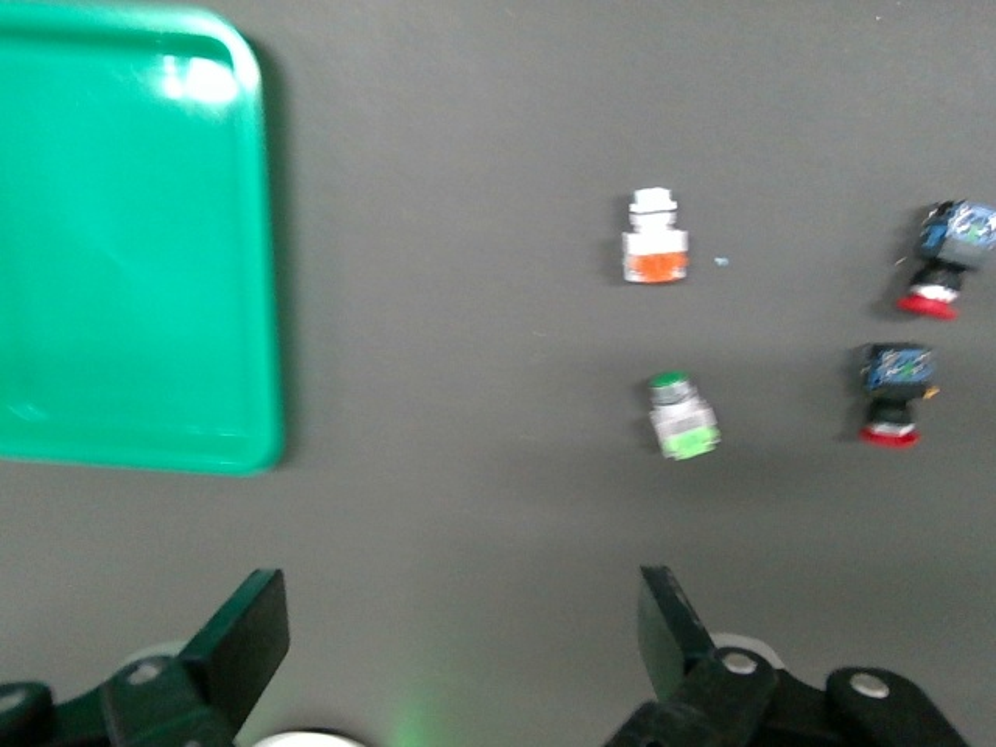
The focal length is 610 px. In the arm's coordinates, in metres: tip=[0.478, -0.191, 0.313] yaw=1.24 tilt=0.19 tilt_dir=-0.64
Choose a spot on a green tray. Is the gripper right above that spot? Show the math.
Green tray: pixel (140, 358)
Going straight down, the gripper lands at: (512, 351)
Error right in the image ≈ -0.303 m
Error up in the image ≈ -0.001 m
Image right, in the arm's axes = (cos(yaw), sin(yaw)) = (cos(1.24), sin(1.24)) = (0.325, 0.946)
Image up, in the arm's axes = (-sin(yaw), cos(yaw)) = (-0.946, 0.325)
Move = error right × image right + error up × image up = -0.303 × (0.325, 0.946) + (-0.001) × (-0.946, 0.325) = (-0.098, -0.287) m
Target = tip + move = (0.478, -0.191) + (-0.098, -0.287) = (0.380, -0.478) m
Length of the move = √((-0.098)² + (-0.287)²) = 0.303 m
Lined up (within 0.02 m)? 0.303 ≥ 0.02, so no
